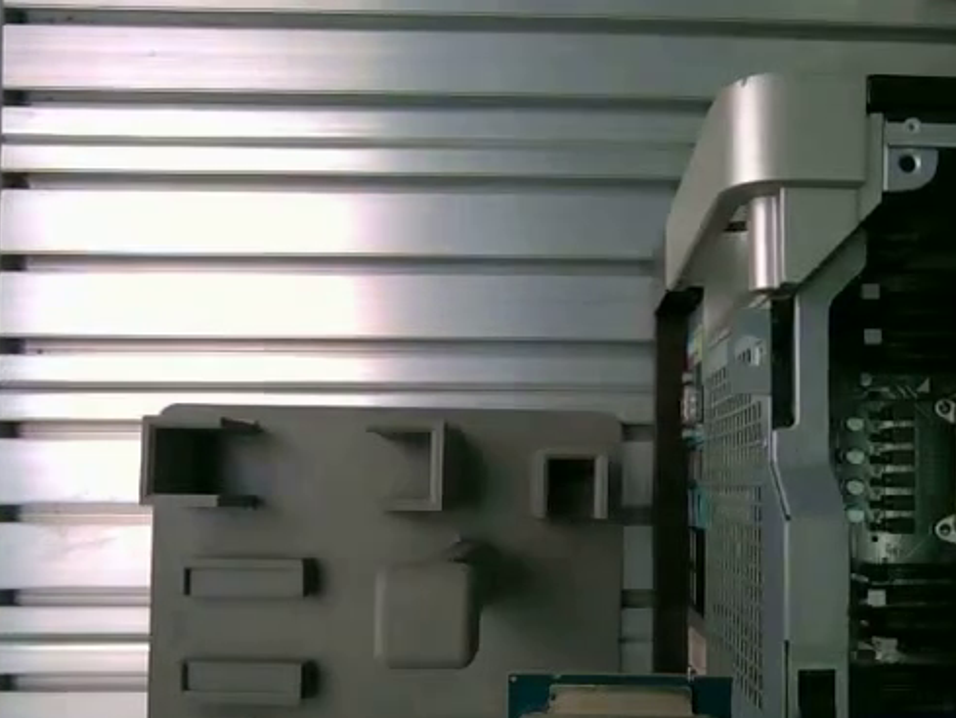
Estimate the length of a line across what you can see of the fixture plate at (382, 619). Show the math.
Physical span ≈ 21.8 cm
Opposite edges: (149, 630), (620, 630)
Span in pixels = 620 − 149 = 471 px
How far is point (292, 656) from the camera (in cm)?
35.8
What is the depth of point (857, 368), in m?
0.35
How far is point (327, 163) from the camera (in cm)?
37.2
